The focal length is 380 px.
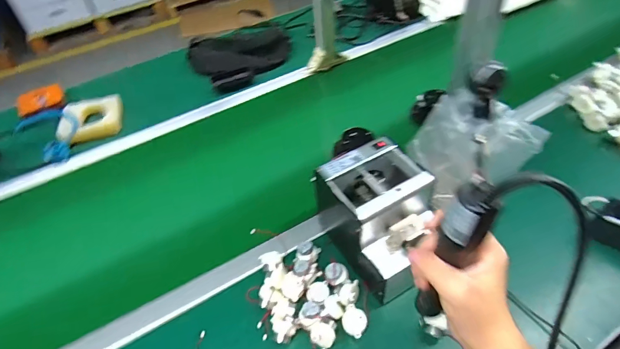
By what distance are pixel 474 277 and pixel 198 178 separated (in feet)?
2.50

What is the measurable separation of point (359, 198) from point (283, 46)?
630 millimetres

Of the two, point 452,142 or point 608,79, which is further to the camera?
point 608,79

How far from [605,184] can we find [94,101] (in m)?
1.15

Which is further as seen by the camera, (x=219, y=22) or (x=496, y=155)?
(x=219, y=22)

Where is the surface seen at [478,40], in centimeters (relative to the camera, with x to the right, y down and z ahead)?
(24.3, -19.3, 54.3)

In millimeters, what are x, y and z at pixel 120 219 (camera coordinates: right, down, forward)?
(-462, 109, 919)

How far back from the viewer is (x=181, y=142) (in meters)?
0.94

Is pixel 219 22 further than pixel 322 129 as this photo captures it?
Yes

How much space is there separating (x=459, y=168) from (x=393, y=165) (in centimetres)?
13.3

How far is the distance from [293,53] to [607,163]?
780 millimetres

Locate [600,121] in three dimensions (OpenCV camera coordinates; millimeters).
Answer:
(552, -100, 715)

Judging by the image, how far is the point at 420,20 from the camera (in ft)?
3.51

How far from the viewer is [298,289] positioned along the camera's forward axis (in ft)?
1.80

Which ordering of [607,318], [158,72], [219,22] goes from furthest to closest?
1. [219,22]
2. [158,72]
3. [607,318]

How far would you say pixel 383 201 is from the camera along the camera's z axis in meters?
0.49

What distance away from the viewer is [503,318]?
352 mm

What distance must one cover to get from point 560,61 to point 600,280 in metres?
1.53

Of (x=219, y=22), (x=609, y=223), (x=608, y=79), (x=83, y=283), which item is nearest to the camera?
(x=609, y=223)

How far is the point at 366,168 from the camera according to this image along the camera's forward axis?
0.55 metres

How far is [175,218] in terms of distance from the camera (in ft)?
3.16

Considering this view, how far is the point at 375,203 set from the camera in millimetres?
488

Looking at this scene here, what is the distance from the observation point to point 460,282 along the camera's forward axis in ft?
1.11
